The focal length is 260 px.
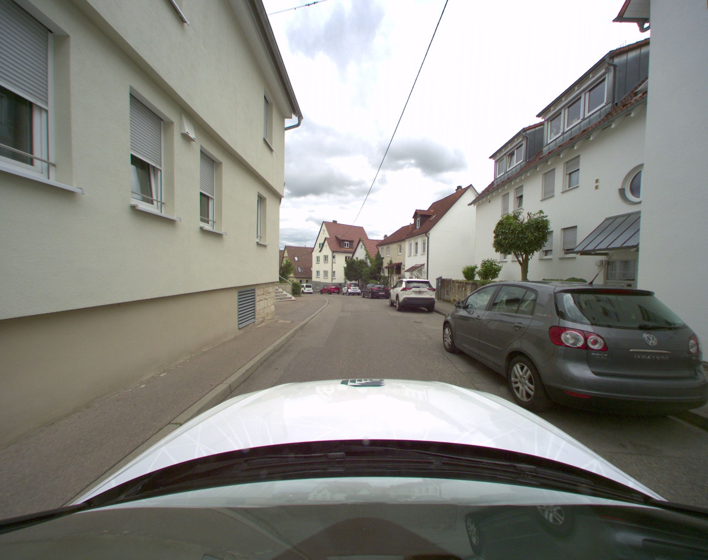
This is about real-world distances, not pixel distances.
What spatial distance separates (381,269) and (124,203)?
3261 cm

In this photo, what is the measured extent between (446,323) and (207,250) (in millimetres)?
5204

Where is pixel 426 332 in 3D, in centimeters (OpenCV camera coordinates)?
(196, 156, 771)

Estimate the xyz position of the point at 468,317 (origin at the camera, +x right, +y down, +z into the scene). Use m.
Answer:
(2.00, 0.70, 4.85)

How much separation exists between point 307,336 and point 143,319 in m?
4.07

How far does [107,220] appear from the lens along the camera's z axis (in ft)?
9.84

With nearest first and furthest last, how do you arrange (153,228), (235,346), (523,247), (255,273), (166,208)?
(153,228) < (166,208) < (235,346) < (255,273) < (523,247)

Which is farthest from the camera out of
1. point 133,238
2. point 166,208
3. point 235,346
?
point 235,346

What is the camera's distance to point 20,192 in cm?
219

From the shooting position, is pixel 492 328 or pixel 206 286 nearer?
pixel 492 328

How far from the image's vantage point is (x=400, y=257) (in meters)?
30.3

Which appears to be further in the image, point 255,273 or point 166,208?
point 255,273

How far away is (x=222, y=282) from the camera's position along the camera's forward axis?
18.7 feet

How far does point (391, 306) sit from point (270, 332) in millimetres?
9528

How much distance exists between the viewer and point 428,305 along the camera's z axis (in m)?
12.7

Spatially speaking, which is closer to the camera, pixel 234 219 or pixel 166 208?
pixel 166 208

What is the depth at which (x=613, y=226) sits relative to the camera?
28.2 feet

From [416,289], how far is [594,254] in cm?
656

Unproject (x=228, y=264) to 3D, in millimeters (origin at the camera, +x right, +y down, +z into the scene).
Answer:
(-2931, -299, 5957)

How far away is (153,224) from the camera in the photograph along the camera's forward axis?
3.69m

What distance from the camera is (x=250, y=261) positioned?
7.20 m

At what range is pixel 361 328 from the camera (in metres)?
8.23

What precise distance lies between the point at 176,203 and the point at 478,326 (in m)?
5.29
